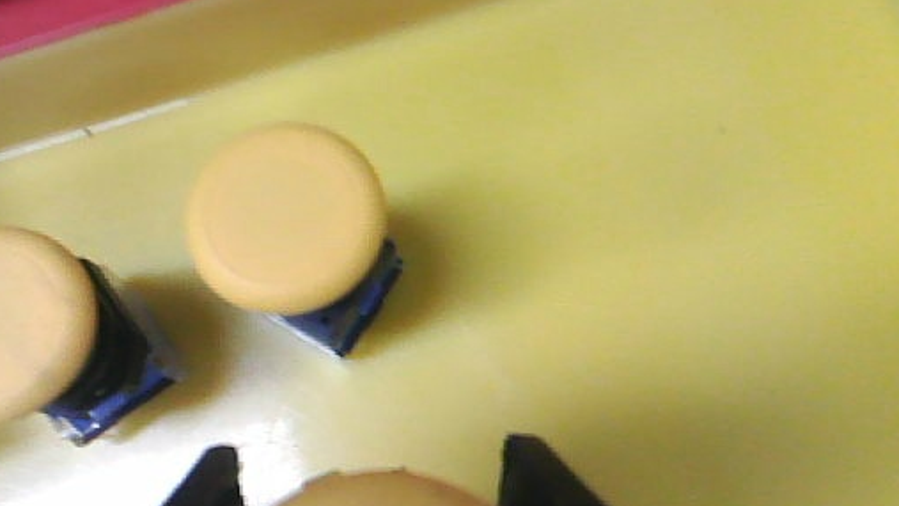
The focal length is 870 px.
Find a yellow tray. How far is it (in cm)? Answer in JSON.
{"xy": [635, 94], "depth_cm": 24.5}
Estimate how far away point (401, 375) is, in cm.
23.1
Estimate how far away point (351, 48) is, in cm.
25.0
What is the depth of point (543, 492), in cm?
9.7
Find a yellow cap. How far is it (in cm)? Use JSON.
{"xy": [286, 215], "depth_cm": 16.1}
